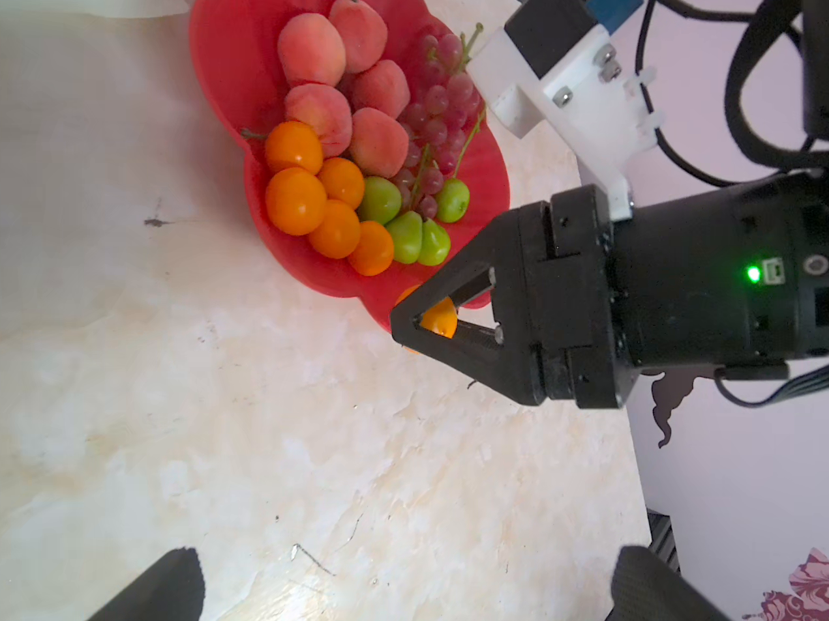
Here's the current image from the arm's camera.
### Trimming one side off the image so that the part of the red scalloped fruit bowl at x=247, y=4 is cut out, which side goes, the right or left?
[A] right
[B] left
B

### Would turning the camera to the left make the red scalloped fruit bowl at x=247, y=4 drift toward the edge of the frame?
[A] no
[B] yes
A

